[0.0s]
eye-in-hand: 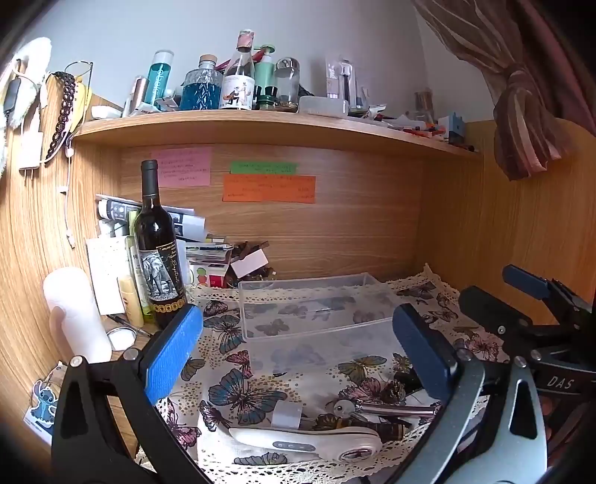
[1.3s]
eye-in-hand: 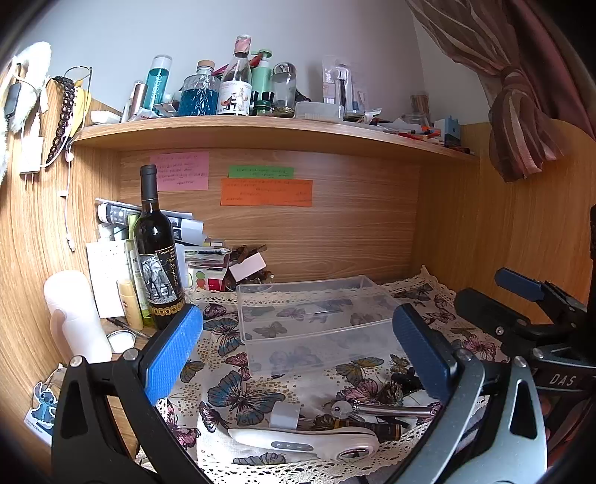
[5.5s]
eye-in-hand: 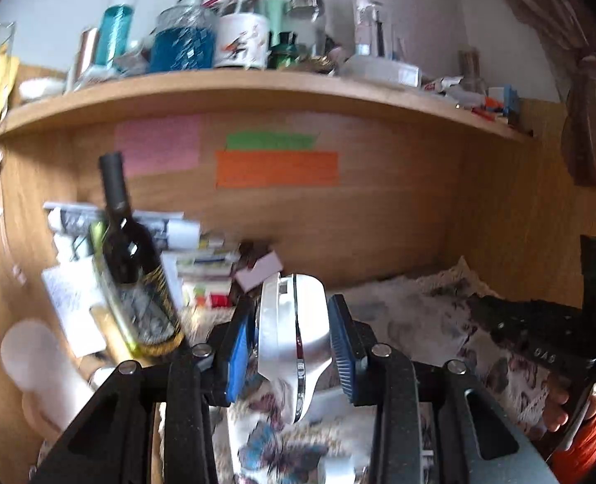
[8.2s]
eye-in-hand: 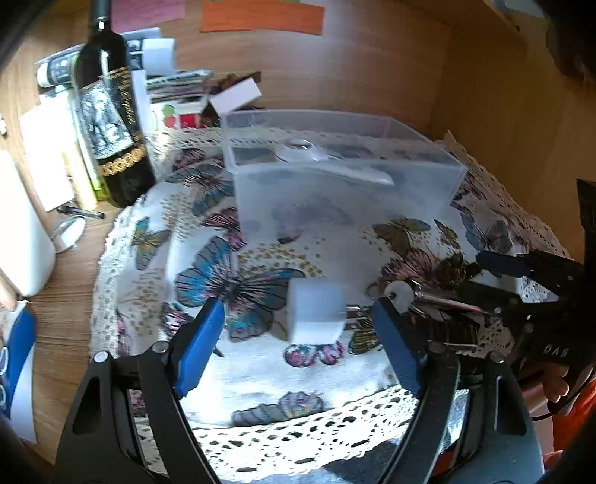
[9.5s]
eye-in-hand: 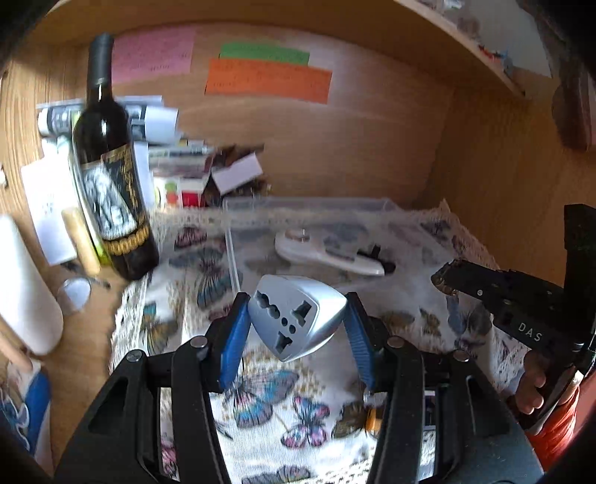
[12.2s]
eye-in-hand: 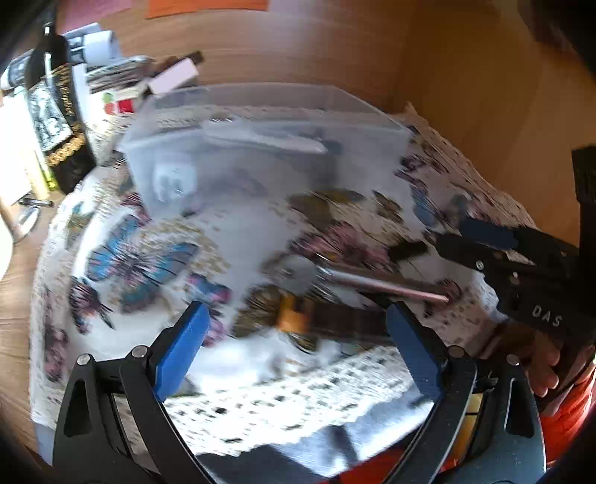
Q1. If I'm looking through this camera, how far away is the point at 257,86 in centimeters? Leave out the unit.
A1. 24.1

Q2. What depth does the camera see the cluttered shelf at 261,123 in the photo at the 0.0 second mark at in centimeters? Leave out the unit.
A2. 27.0

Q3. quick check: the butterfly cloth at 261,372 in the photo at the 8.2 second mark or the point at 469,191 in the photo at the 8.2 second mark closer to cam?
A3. butterfly cloth at 261,372 in the photo at the 8.2 second mark

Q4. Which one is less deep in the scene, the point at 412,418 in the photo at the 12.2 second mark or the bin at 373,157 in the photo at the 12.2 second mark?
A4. point at 412,418 in the photo at the 12.2 second mark

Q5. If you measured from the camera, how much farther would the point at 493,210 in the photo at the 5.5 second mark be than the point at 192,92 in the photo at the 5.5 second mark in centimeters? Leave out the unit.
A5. 23.9

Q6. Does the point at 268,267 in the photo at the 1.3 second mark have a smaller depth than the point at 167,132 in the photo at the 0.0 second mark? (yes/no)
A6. No.

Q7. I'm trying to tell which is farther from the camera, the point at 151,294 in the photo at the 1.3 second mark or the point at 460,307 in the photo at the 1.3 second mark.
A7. point at 151,294 in the photo at the 1.3 second mark

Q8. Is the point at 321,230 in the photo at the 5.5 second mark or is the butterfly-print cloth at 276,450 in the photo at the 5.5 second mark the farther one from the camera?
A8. point at 321,230 in the photo at the 5.5 second mark

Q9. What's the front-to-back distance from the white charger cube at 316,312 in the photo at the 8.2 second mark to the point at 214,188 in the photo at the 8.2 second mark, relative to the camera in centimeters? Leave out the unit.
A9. 11.9

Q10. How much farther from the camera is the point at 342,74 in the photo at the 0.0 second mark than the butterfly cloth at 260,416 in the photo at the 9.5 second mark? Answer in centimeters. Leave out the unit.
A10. 26.4

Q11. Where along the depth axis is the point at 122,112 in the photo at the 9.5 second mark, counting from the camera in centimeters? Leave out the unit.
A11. 14.9

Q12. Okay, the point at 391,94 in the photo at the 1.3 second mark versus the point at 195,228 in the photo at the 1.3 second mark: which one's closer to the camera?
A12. point at 195,228 in the photo at the 1.3 second mark

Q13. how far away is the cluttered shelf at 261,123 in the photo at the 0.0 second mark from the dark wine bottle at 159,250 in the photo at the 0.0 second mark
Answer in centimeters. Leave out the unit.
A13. 23.1

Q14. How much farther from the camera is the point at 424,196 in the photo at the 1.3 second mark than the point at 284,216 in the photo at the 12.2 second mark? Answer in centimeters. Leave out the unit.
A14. 36.4

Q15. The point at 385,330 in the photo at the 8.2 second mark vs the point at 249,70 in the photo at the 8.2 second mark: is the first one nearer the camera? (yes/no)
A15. Yes.

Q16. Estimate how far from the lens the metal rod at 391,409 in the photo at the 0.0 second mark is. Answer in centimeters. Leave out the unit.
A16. 19.9

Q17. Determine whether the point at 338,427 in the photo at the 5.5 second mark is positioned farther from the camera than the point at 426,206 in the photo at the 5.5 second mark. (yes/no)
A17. No.

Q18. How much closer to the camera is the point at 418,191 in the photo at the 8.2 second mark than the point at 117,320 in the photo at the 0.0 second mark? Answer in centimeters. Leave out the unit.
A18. 11.2

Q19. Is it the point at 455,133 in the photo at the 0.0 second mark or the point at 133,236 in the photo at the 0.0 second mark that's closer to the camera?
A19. point at 133,236 in the photo at the 0.0 second mark

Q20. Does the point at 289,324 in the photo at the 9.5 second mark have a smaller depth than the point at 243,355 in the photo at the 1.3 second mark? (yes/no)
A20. Yes.

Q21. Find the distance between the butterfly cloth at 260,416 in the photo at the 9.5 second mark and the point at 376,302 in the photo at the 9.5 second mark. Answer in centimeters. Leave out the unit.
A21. 18.8

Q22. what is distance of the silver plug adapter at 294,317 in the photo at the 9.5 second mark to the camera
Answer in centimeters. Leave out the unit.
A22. 9.4

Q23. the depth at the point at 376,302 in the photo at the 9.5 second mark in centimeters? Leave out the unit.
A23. 26.4

